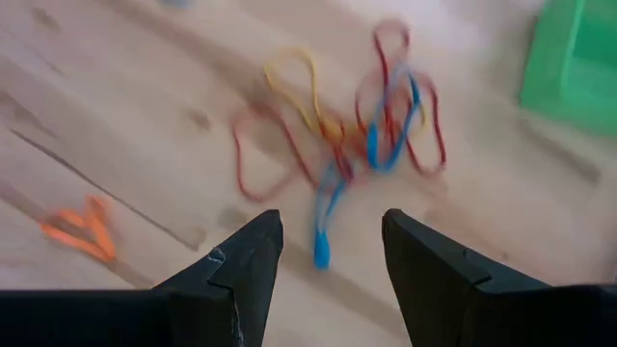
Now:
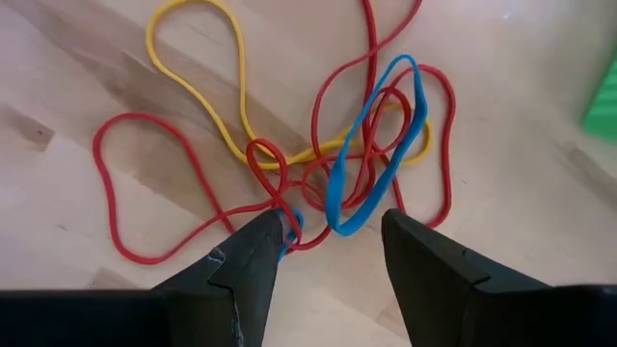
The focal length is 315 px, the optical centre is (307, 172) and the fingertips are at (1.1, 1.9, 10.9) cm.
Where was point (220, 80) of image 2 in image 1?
[303, 89]
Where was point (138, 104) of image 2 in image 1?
[257, 105]
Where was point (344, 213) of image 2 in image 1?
[379, 161]
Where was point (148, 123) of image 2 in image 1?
[263, 115]
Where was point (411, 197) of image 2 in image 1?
[419, 152]
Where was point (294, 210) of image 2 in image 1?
[348, 161]
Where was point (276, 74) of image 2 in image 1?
[333, 84]
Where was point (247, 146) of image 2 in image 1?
[319, 124]
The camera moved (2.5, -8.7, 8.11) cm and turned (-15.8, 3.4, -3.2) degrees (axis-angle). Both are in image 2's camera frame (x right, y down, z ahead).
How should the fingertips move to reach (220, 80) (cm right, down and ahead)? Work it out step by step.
Same point in image 1: (303, 89)
Lens distortion: small
Corrected for the turn = (303, 89) rotated by (15.8, -3.4, 3.2) degrees = (290, -15)
Parallax in y = -15 - 80 = -95 px
Pixels from centre = -15 - 172 = -187 px
Depth = (focal length * move down - pixels from centre * move ahead) / parallax = (315 * (-8.7) - (-187) * 8.11) / (-95) = (-2740.5 - (-1516.57)) / (-95) = -1223.93 / (-95) = 12.9 cm
Right of the camera = (x - centre x) * depth / focal length = (220 - 307) * 12.9 / 315 = -3.6 cm
Down from the camera = (y - centre y) * depth / focal length = (80 - 172) * 12.9 / 315 = -3.8 cm
Offset = (right, down, depth) - fingertips = (-3.6, -3.8, 12.9) - (1.1, 1.9, 10.9) = (-4.7, -5.7, 2.0) cm
Would the fingertips close on that exact spot? no
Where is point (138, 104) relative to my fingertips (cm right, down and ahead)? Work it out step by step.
Same point in image 1: (257, 105)
Lens distortion: small
Corrected for the turn = (257, 105) rotated by (15.8, -3.4, 3.2) degrees = (238, 1)
Parallax in y = 1 - 104 = -103 px
Pixels from centre = 1 - 172 = -171 px
Depth = (focal length * move down - pixels from centre * move ahead) / parallax = (315 * (-8.7) - (-171) * 8.11) / (-103) = (-2740.5 - (-1386.81)) / (-103) = -1353.69 / (-103) = 13.1 cm
Right of the camera = (x - centre x) * depth / focal length = (138 - 307) * 13.1 / 315 = -7.0 cm
Down from the camera = (y - centre y) * depth / focal length = (104 - 172) * 13.1 / 315 = -2.8 cm
Offset = (right, down, depth) - fingertips = (-7.0, -2.8, 13.1) - (1.1, 1.9, 10.9) = (-8.1, -4.7, 2.2) cm
Would the fingertips close on that exact spot? no
